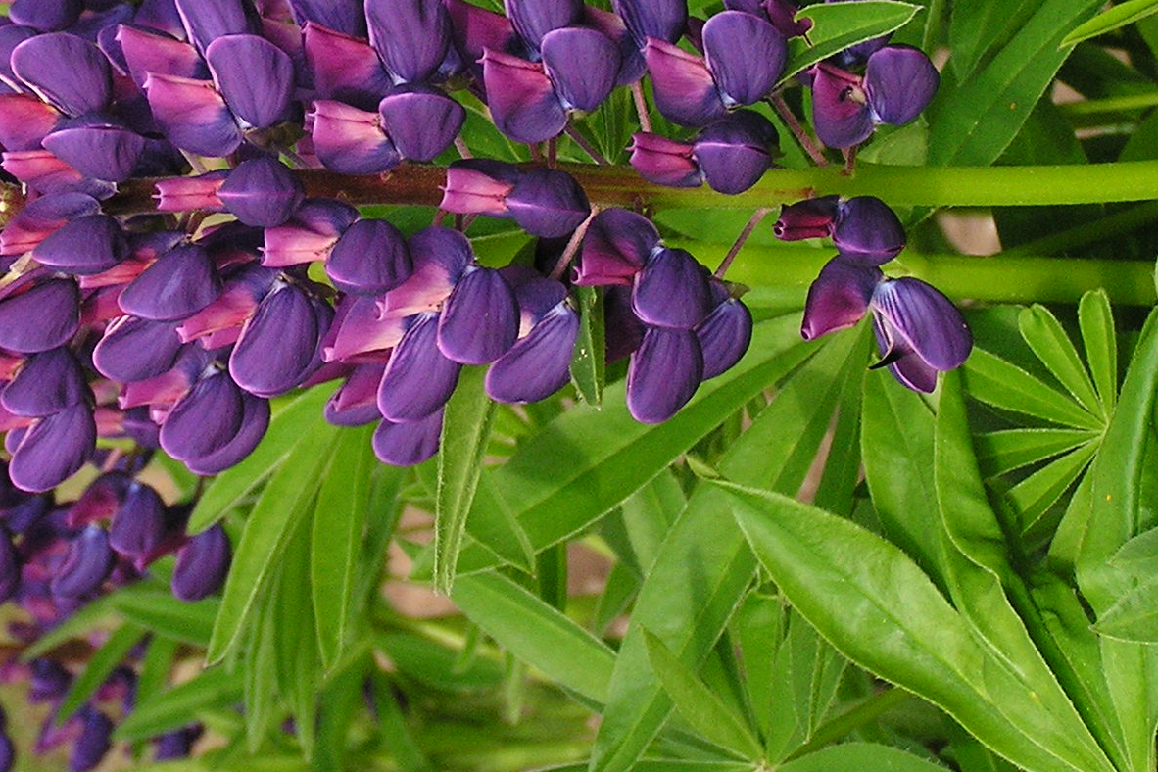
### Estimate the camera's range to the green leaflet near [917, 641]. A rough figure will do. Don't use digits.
forty-two centimetres

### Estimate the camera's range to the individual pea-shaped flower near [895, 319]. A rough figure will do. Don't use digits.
forty centimetres

